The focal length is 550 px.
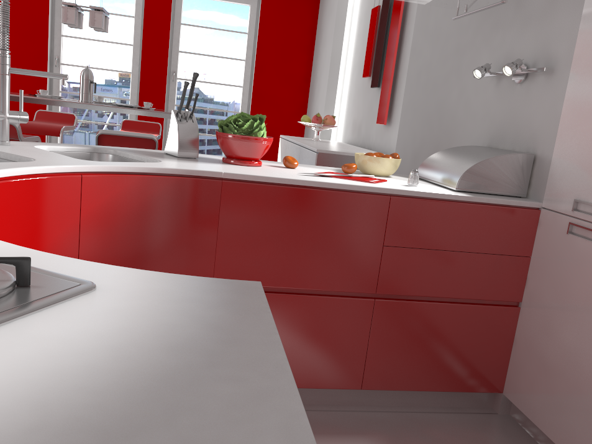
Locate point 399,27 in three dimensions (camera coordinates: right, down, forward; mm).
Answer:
(792, -1492, 4242)

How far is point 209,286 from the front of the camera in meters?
0.67

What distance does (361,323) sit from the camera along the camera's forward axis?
6.75ft

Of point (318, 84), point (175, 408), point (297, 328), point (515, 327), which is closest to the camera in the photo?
point (175, 408)

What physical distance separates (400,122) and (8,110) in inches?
95.4

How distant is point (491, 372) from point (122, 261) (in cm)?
148

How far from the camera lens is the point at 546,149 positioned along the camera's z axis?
2086 mm

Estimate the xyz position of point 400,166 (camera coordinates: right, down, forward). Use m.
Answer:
(0.67, -0.36, 3.55)

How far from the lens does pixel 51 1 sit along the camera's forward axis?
6124 millimetres

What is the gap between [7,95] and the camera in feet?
6.05

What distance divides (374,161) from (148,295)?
180 cm

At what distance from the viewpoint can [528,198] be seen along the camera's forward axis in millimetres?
2167

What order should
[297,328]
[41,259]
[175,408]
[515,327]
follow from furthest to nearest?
[515,327] → [297,328] → [41,259] → [175,408]

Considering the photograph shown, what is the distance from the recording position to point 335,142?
5319 mm

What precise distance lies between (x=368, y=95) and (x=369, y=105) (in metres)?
0.11

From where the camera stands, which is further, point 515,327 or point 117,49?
point 117,49

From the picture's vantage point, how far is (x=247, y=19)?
653cm

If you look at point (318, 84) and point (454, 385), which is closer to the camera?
point (454, 385)

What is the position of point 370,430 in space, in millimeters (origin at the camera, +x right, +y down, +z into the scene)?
(274, 765, 2019)

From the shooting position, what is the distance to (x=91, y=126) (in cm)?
649

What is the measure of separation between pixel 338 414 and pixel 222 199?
938 mm

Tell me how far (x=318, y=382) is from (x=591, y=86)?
1423 millimetres

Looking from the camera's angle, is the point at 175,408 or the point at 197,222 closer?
the point at 175,408
